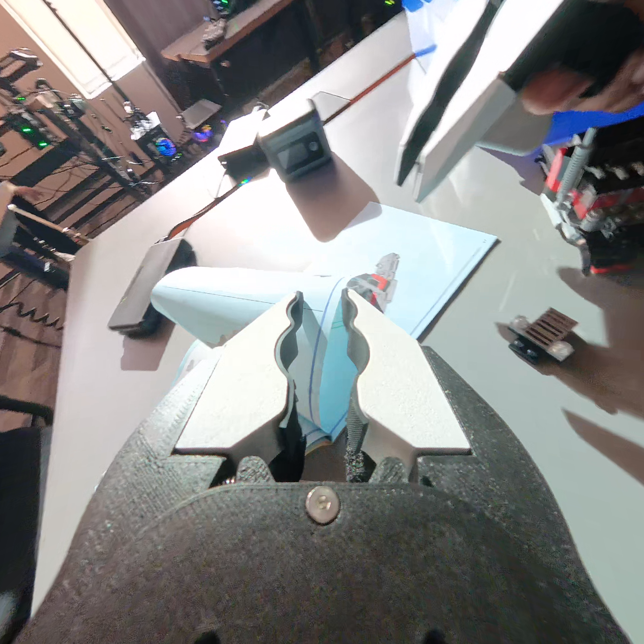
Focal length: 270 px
Is the spot at pixel (x=451, y=186) less than 39 cm out from the lens? Answer yes or no.

yes

i need the depth for the spot at pixel (x=582, y=552)

approx. 11.9 cm

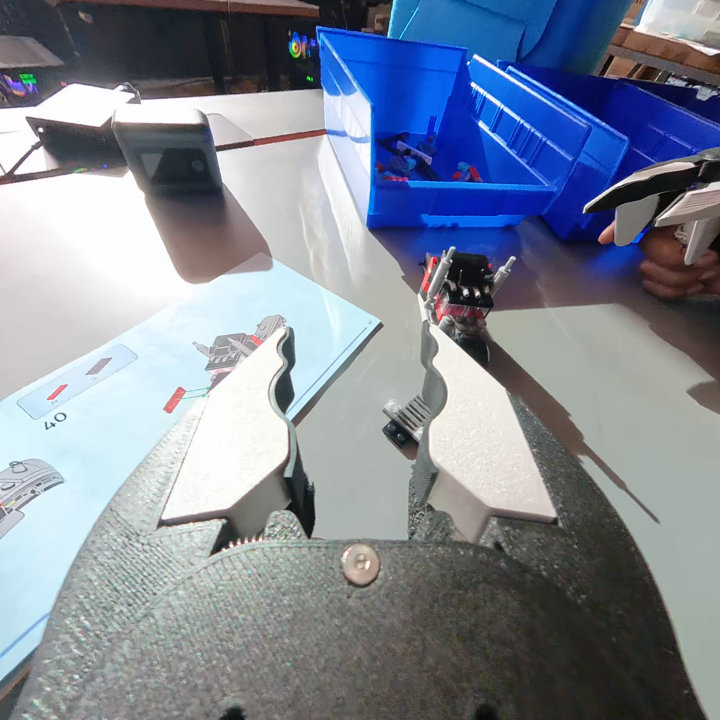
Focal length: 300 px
Is the spot at pixel (x=55, y=222) less than 20 cm out from the lens? Answer yes or no.

no

i need the depth for the spot at pixel (x=198, y=363)

approx. 19.4 cm

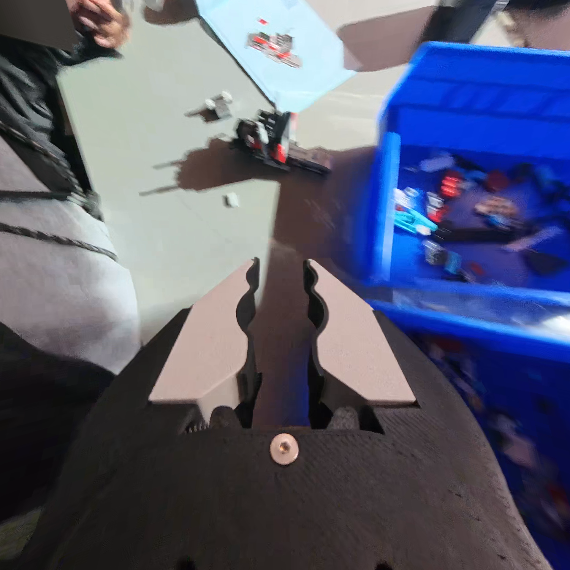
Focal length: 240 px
Is the spot at pixel (x=563, y=262) less than 20 cm out from the lens? Answer yes or no.

no

i need the depth for the spot at pixel (x=384, y=406)

approx. 6.3 cm

